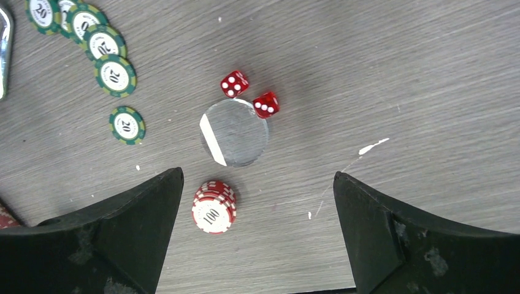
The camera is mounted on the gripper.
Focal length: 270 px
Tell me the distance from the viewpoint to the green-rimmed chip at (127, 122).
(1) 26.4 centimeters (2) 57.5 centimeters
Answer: (1) 26.4 centimeters
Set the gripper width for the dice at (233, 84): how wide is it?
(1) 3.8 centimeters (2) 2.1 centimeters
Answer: (2) 2.1 centimeters
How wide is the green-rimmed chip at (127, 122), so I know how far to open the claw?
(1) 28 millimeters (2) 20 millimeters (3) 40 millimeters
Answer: (3) 40 millimeters
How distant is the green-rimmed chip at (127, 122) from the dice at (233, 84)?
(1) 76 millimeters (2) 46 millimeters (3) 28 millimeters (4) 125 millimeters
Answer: (4) 125 millimeters
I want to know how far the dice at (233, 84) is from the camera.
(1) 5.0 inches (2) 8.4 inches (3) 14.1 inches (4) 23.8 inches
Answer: (2) 8.4 inches
